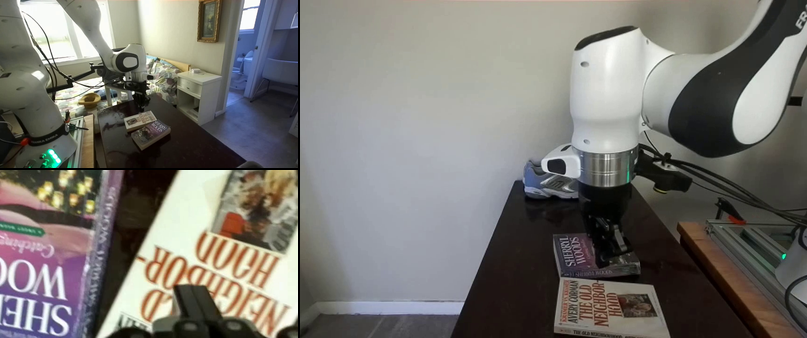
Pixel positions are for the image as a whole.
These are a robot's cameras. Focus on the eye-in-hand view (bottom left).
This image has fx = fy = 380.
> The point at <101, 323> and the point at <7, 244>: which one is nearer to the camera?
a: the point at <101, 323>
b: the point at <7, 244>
b
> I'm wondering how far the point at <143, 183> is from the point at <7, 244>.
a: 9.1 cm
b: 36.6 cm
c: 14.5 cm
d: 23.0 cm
a
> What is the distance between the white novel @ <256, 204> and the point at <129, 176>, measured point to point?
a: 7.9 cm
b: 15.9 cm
a
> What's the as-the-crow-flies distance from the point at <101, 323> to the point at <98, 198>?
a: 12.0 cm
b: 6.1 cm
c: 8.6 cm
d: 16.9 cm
c
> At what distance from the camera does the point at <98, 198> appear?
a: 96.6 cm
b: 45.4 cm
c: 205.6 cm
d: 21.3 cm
d
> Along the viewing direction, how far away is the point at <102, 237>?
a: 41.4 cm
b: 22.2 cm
b
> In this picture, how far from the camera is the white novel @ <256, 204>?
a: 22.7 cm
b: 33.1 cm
a
